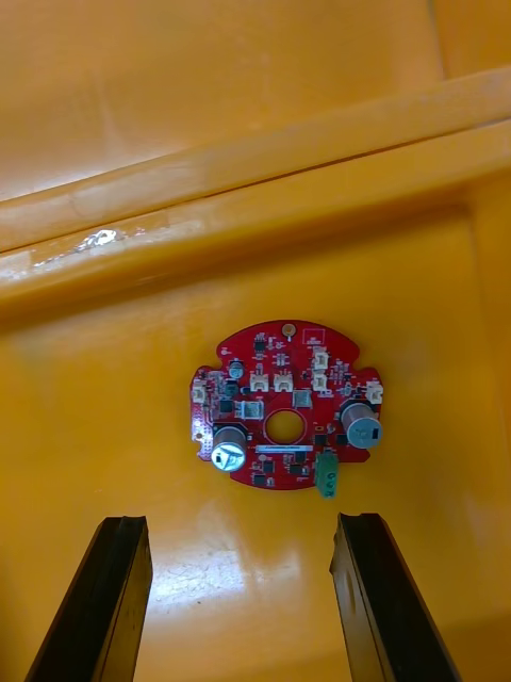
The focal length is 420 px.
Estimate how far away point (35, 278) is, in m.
0.138
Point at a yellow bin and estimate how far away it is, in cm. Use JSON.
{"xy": [96, 416], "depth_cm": 21.0}
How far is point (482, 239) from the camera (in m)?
0.192
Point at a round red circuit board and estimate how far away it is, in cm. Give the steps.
Location: (285, 407)
Opposite edges: (190, 392), (379, 417)
Apparent span = √((379 − 190)² + (417 − 392)²) = 191 px
Real span ≈ 8.6 cm
Distance from the camera = focal length × real span ÷ apparent span = 420 × 8.6 ÷ 191 = 18.9 cm
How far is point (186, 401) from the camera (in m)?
0.208
